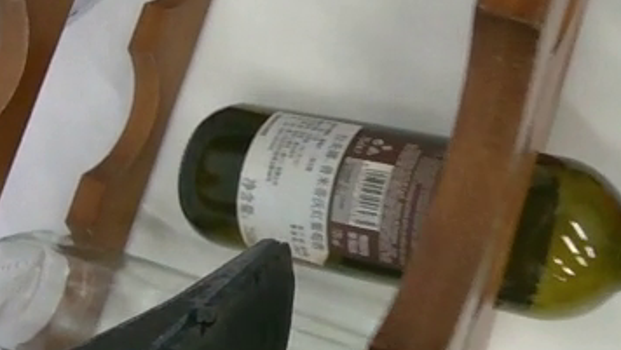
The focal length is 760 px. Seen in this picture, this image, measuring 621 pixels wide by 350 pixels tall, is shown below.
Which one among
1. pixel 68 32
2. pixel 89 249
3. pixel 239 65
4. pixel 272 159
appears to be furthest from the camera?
pixel 68 32

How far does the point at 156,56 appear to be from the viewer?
0.420m

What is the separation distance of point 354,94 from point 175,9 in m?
0.105

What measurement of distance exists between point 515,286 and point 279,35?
20.7 centimetres

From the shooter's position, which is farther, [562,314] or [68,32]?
[68,32]

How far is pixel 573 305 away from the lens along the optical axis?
31.6 centimetres

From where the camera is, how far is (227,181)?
362 millimetres

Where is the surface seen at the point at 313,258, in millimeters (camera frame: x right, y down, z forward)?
(3, 38, 355)

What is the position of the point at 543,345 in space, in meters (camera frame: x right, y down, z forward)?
(0.121, 0.090, 0.381)

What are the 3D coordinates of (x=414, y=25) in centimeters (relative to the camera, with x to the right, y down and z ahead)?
(5.8, -8.4, 42.0)

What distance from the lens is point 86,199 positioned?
42.1 cm

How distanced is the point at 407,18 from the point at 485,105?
272 millimetres

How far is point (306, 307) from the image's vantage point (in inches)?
16.28

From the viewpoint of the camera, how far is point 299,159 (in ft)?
1.140

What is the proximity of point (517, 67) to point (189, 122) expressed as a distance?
31.2 centimetres

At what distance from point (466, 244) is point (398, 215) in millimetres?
164

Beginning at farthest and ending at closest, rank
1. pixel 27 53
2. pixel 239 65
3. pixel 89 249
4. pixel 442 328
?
1. pixel 239 65
2. pixel 89 249
3. pixel 27 53
4. pixel 442 328

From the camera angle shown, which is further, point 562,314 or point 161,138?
point 161,138

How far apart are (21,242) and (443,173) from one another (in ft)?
0.915

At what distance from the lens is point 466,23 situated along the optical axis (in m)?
0.412

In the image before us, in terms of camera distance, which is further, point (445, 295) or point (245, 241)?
point (245, 241)

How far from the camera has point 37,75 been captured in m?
0.326

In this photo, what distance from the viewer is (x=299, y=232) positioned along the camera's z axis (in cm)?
34.8
